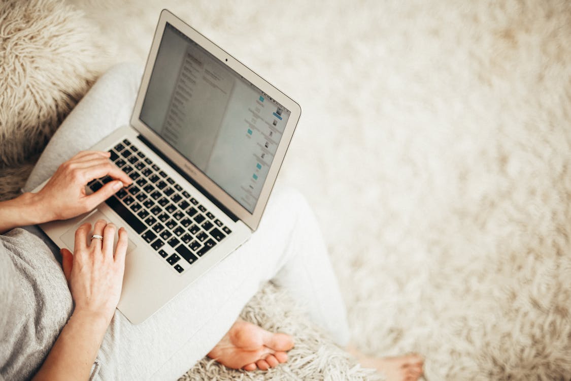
From where the picture was taken, the laptop seen at (x=189, y=165) is about 87.5 cm away.
A straight line from the keyboard key seen at (x=126, y=215) to the laptop seen at (x=189, y=165) would be 12.5 cm long.
The distance between the lens and the laptop keyboard seen at (x=161, y=210) is 85.0 cm.
The distance between the camera and the keyboard key seen at (x=126, y=215) comes out to 84.4 cm.
Measured from the camera, the laptop lid seen at (x=214, y=118) is 82.5 cm away.
From the viewpoint of this photo, the spot at pixel (x=205, y=82) is 81.7 cm away.
Judging by eye, the spot at pixel (x=28, y=97) is 88.4 cm from the camera.
